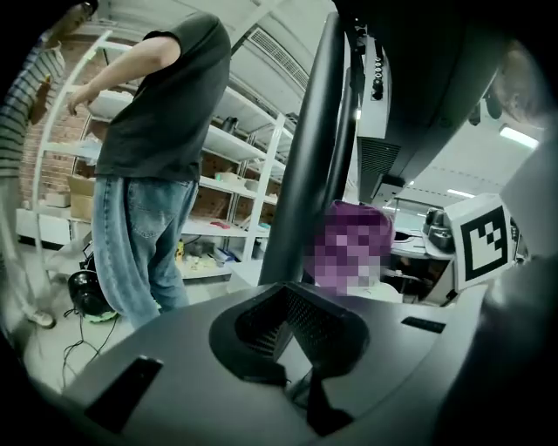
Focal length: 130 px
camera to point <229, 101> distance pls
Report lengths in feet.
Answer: It's 3.2 ft away.
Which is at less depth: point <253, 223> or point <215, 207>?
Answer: Going with point <253, 223>.
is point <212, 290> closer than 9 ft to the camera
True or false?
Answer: true
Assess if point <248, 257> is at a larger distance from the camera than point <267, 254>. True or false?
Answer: true
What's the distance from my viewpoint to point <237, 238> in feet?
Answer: It's 6.2 ft away.
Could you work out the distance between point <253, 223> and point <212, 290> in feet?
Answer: Somewhere around 2.6 ft.
